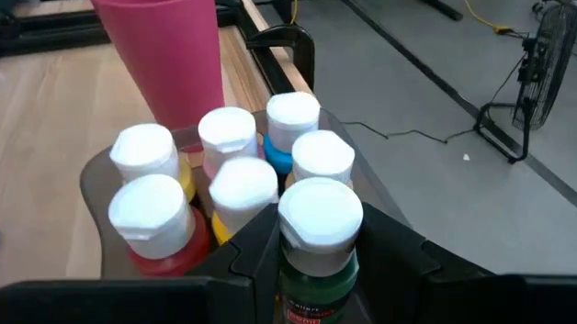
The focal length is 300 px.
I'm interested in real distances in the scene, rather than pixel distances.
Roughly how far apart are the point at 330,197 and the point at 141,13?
15.9 centimetres

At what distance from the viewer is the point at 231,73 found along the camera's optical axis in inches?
14.17

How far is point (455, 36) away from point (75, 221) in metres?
2.714

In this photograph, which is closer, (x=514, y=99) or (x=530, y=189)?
(x=530, y=189)

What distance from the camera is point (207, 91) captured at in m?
0.234

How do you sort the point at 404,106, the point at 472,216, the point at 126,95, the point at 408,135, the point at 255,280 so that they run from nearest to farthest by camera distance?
the point at 255,280 → the point at 126,95 → the point at 472,216 → the point at 408,135 → the point at 404,106

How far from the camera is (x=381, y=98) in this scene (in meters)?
1.750

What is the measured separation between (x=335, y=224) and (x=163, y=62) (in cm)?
17.2

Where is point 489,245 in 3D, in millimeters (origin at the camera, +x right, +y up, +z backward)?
(778, -324, -1129)

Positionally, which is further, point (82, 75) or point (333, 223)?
point (82, 75)

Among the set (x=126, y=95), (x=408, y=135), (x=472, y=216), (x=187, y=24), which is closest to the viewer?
(x=187, y=24)

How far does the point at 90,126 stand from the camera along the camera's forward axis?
29.8cm

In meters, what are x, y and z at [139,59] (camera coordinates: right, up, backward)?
(-0.100, 0.069, -0.200)

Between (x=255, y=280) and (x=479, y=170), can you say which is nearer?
(x=255, y=280)

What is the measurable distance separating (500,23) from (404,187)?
6.756ft

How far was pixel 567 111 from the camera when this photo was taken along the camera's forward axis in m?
1.676

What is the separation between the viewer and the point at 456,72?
192.3cm

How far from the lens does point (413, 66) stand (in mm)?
1990

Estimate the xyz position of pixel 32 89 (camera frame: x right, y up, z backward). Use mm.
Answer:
(-291, 82, -340)

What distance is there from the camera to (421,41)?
2.217m

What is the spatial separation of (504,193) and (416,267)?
1553 millimetres

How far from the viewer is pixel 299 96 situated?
6.11 inches

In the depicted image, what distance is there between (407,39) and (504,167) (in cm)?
127.2
